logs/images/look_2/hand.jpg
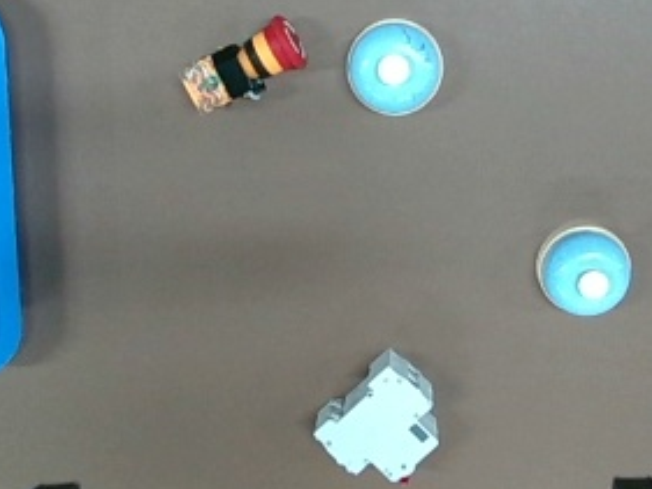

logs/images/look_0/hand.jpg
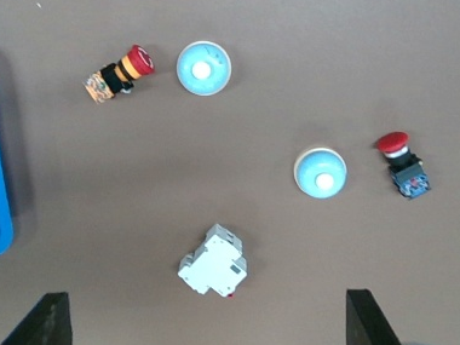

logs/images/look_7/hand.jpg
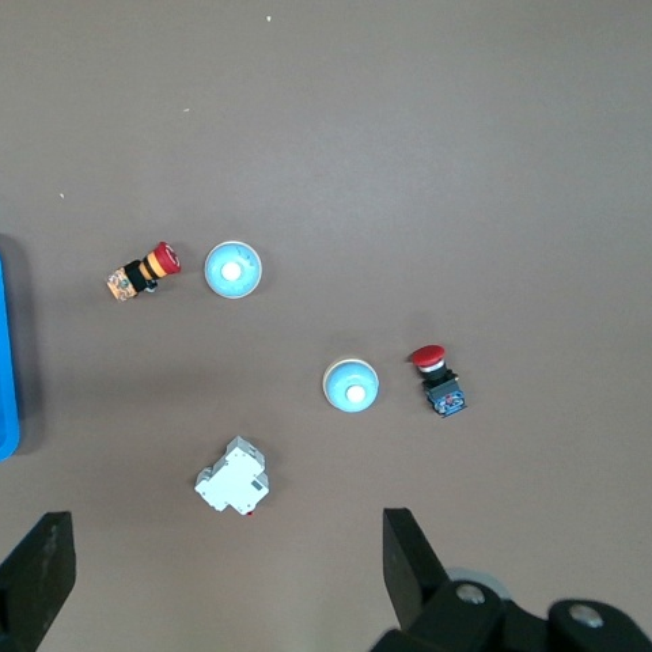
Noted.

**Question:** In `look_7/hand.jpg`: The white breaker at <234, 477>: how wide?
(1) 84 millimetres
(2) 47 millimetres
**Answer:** 1

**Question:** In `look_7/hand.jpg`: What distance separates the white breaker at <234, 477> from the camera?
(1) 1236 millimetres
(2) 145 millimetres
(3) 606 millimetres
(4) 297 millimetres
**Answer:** 3

